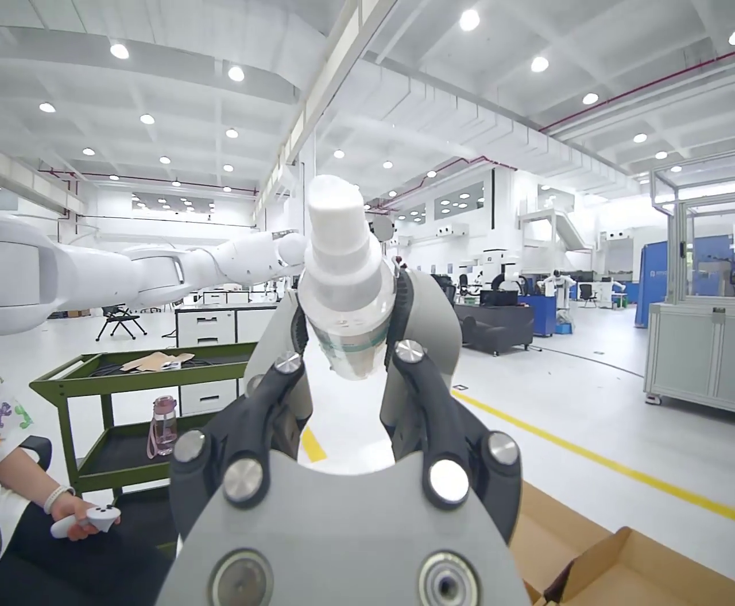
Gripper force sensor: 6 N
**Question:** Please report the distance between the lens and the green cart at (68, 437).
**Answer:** 74 centimetres

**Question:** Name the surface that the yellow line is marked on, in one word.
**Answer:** Floor

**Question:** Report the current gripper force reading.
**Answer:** 6 N

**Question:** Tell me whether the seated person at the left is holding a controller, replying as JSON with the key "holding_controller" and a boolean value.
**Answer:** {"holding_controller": true}

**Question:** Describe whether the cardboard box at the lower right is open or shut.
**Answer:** The cardboard box is open.

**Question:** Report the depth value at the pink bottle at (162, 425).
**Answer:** 101 centimetres

